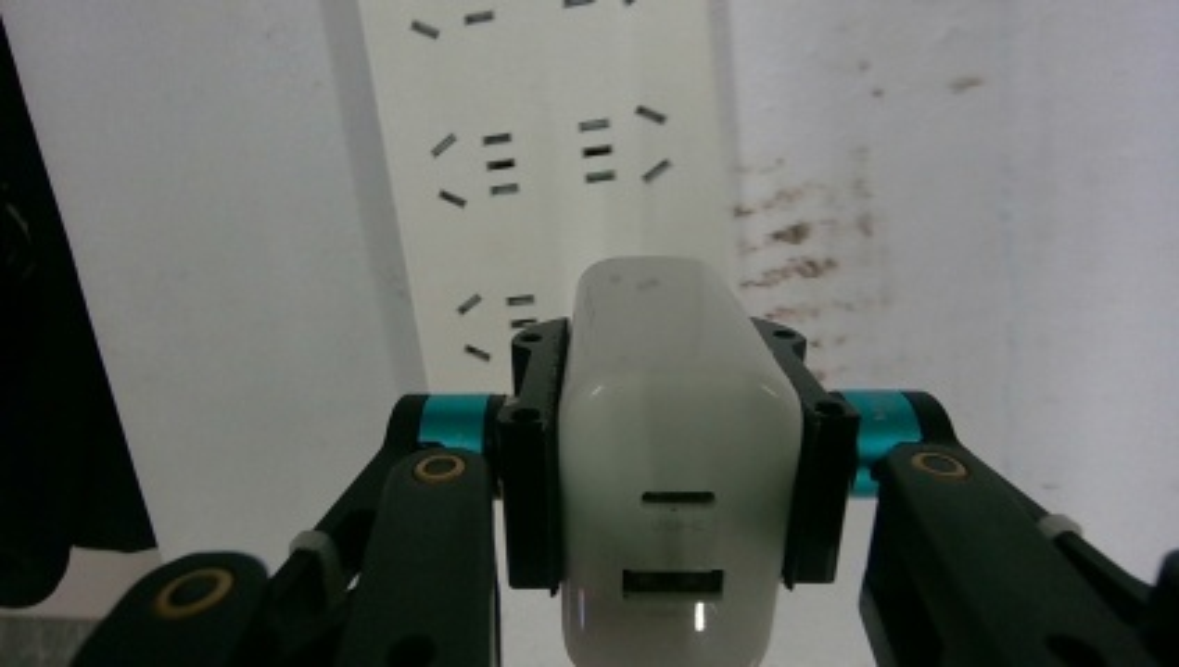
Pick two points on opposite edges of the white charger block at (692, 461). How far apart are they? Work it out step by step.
Actual size ~ 2.9 cm
Endpoints: (560, 461), (799, 461)
Apparent size = 799 - 560 = 239 px
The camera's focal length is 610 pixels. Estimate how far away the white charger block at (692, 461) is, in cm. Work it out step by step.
Distance = focal length * actual size / apparent size = 610 * 2.9 / 239 = 7.4 cm
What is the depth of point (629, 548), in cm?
7.7
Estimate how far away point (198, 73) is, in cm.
18.9
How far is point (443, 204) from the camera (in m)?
0.160
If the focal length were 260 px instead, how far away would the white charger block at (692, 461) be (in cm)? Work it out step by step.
Distance = focal length * actual size / apparent size = 260 * 2.9 / 239 = 3.2 cm
